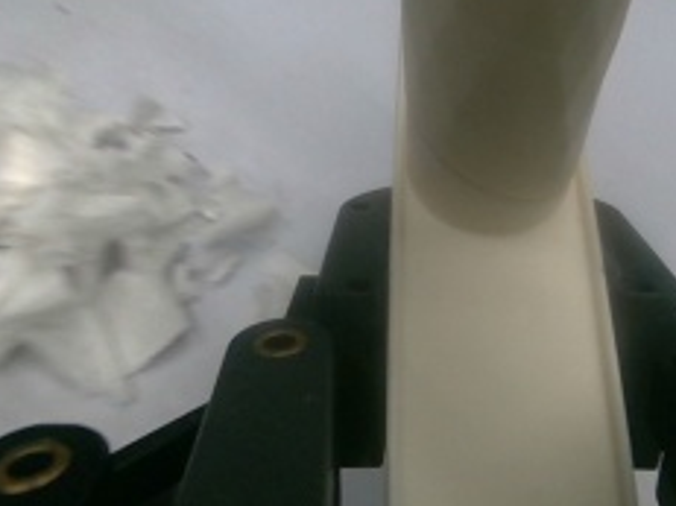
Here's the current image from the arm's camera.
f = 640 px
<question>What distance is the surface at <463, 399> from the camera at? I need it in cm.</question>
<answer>7 cm</answer>
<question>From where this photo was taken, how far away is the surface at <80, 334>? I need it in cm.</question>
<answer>18 cm</answer>
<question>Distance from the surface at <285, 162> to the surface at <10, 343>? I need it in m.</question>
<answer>0.10 m</answer>
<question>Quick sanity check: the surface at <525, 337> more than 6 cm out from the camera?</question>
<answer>Yes</answer>
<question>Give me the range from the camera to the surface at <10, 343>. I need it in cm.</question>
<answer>18 cm</answer>
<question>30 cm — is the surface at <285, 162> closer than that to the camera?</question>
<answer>Yes</answer>
